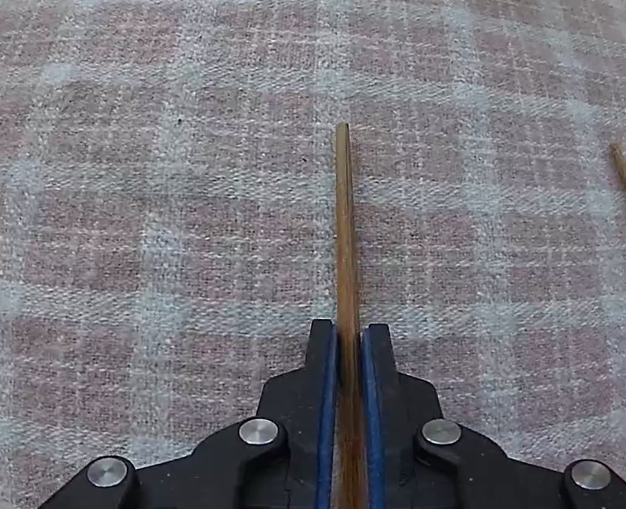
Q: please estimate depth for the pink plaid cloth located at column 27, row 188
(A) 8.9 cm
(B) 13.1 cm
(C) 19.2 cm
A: B
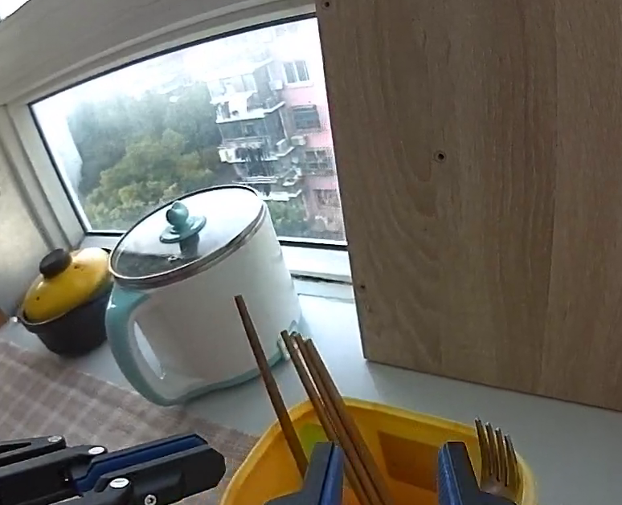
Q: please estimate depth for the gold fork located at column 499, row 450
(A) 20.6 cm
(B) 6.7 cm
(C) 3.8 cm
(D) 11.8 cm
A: A
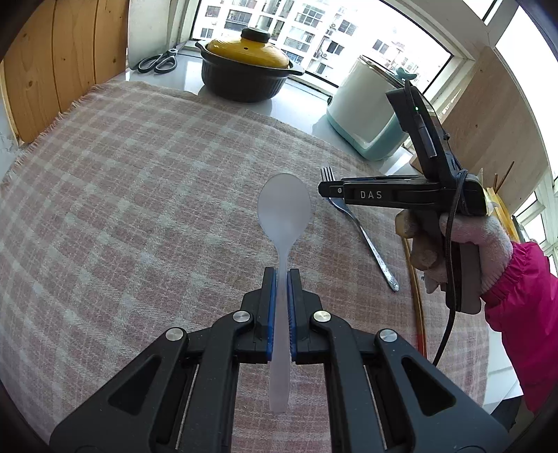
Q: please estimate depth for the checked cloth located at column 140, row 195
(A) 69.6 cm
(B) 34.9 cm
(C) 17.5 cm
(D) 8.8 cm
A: C
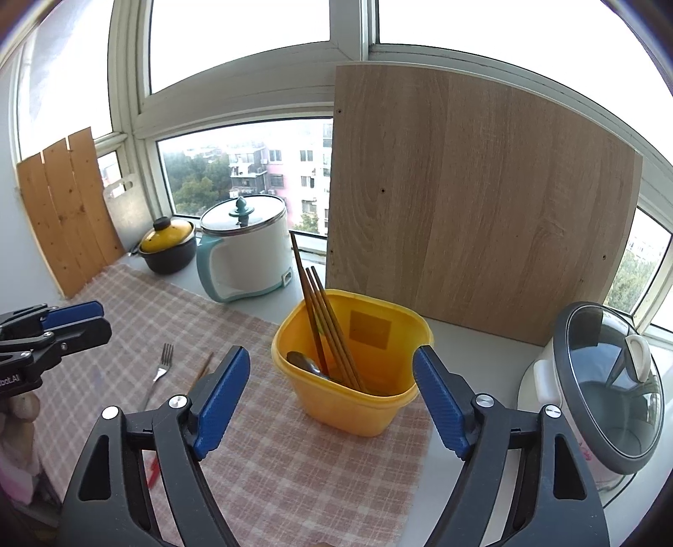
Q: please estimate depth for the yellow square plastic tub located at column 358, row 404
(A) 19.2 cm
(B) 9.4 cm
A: A
